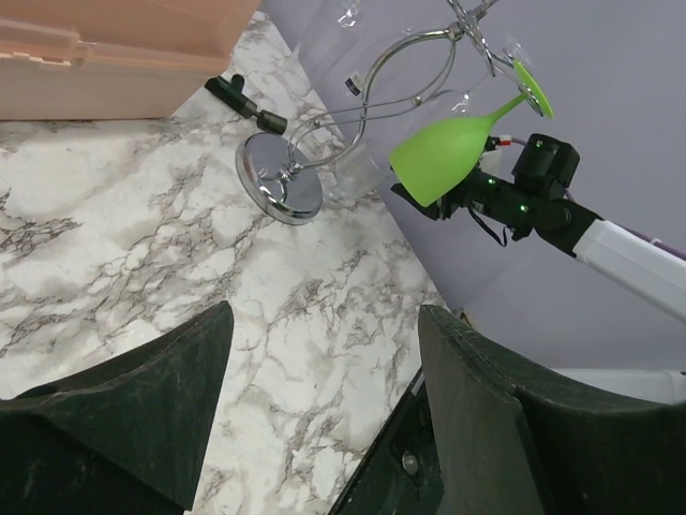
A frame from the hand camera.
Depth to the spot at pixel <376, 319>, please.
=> 655 mm.
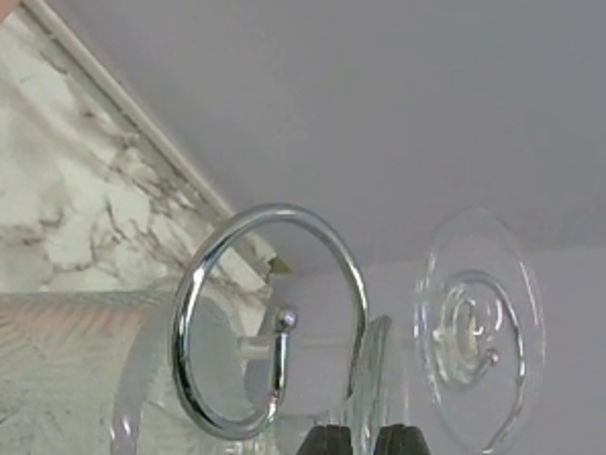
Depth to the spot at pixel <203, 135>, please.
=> 637 mm.
